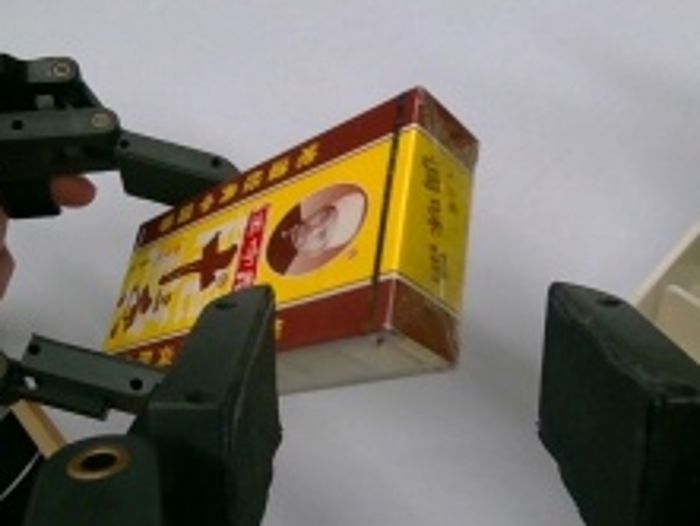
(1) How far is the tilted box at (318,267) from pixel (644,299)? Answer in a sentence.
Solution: The distance separating the tilted box at (318,267) and pixel (644,299) is roughly 5.1 inches.
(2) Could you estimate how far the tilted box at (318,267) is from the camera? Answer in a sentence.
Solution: The tilted box at (318,267) appears at a camera distance of 6.0 inches.
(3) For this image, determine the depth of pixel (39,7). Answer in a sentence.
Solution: The depth of pixel (39,7) is 19.8 inches.
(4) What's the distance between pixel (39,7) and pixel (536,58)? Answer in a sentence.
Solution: The direct distance between pixel (39,7) and pixel (536,58) works out to 14.2 inches.
